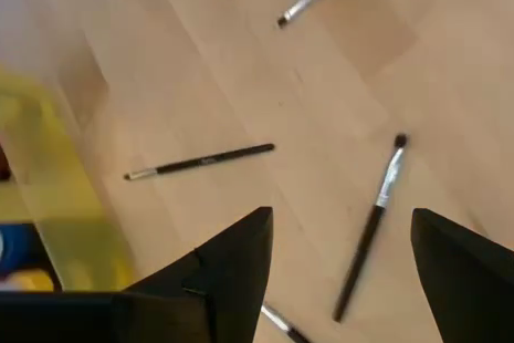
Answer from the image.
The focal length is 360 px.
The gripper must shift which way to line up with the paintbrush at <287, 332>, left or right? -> left
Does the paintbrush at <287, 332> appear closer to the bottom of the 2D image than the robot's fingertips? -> yes
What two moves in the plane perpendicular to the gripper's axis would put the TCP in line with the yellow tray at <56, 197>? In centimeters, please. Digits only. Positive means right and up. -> [-20.9, -6.7]
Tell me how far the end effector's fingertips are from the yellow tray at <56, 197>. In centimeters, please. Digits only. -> 26.8
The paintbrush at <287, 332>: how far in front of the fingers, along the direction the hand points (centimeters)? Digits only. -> 9.5
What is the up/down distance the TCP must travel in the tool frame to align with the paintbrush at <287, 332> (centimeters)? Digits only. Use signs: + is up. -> -14.1
